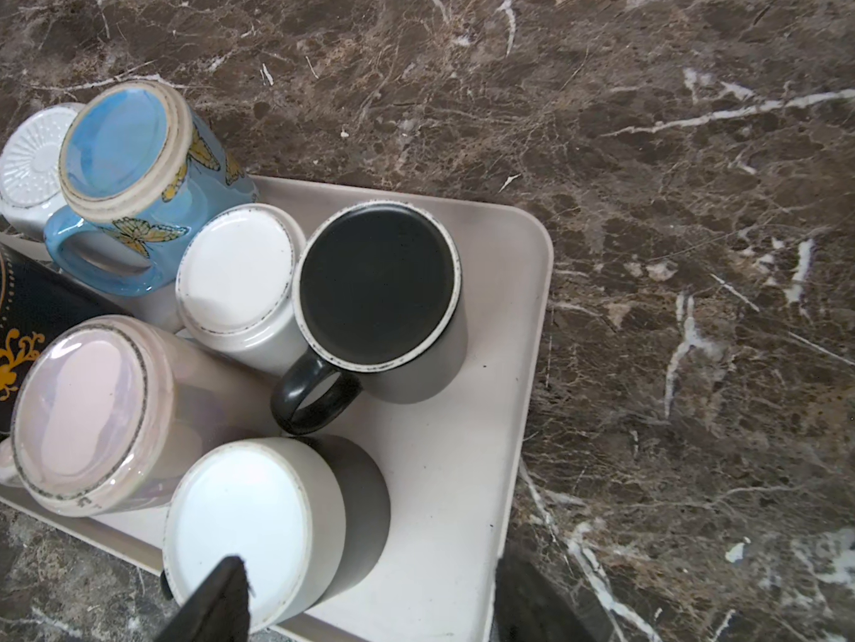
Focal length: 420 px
### in this photo, which way does the beige rectangular plastic tray at column 409, row 625 have to slide to end up at the blue butterfly-printed mug: right or left?
left

### Within the camera frame, is the beige rectangular plastic tray at column 409, row 625 situated up or down from the blue butterfly-printed mug?
down

